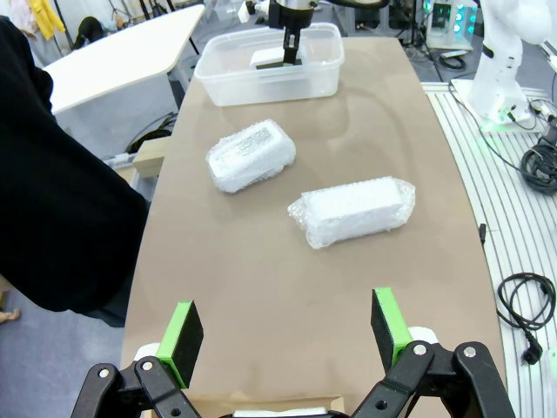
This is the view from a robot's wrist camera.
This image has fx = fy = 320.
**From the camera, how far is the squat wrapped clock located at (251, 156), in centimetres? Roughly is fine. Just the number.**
53

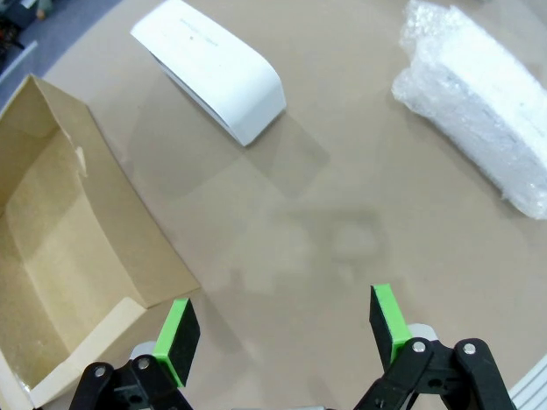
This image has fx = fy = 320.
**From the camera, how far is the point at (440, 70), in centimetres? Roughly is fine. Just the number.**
17

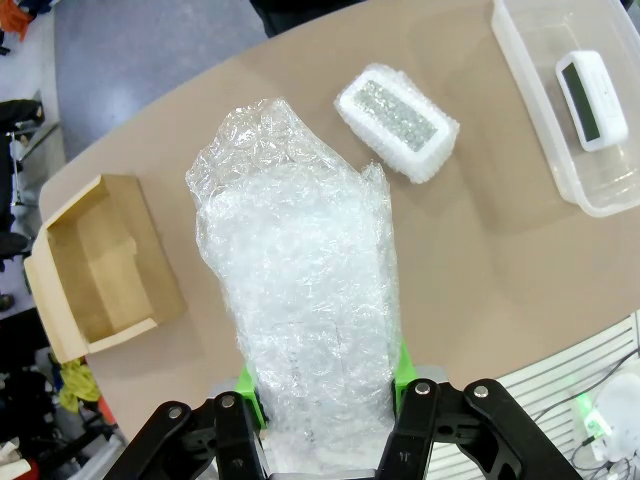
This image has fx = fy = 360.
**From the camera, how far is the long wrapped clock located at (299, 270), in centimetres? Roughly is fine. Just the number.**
10

